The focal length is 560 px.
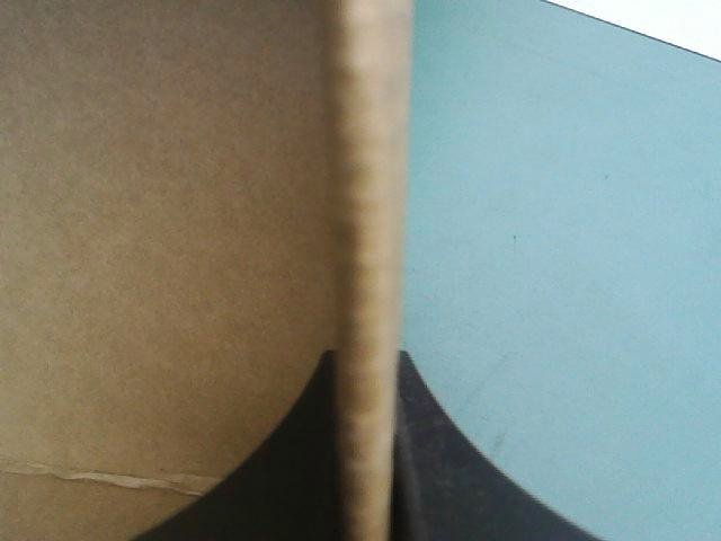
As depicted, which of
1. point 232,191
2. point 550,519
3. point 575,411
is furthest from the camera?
point 575,411

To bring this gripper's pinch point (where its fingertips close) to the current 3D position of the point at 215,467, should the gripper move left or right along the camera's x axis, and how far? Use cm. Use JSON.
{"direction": "left", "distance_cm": 4.6}

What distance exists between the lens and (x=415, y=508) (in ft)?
0.22

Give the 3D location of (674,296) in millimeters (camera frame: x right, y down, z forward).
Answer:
(229, 38, 408)

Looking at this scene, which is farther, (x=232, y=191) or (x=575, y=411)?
(x=575, y=411)

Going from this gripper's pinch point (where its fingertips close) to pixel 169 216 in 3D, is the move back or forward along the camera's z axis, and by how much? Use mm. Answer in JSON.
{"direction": "forward", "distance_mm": 34}

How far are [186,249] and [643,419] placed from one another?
34.9cm

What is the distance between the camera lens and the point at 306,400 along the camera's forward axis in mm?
95

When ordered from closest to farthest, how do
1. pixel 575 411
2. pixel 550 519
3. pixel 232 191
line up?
pixel 550 519, pixel 232 191, pixel 575 411

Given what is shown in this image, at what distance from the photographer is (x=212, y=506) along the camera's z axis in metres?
0.07

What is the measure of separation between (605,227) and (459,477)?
396 mm

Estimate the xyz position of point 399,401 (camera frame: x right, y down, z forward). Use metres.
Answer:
(0.007, 0.027, 0.095)

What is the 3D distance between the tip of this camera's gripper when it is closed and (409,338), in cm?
28.3

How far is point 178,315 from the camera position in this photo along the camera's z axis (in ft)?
0.54

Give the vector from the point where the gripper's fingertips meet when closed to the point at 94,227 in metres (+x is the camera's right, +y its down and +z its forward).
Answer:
(-0.076, -0.037, 0.036)

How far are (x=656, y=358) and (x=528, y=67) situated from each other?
0.25m

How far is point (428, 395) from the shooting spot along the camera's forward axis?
96 millimetres

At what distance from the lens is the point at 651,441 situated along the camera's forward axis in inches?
14.80

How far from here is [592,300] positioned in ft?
1.34

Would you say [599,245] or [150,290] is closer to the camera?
[150,290]

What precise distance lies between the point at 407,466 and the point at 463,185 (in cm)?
37.6

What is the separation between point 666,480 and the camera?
1.205 feet

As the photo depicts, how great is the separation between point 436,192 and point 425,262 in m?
0.06

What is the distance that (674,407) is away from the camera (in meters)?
0.38

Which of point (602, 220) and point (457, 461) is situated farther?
point (602, 220)

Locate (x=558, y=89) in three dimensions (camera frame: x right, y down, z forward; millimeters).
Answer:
(164, -128, 463)

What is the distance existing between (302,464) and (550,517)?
0.03 m
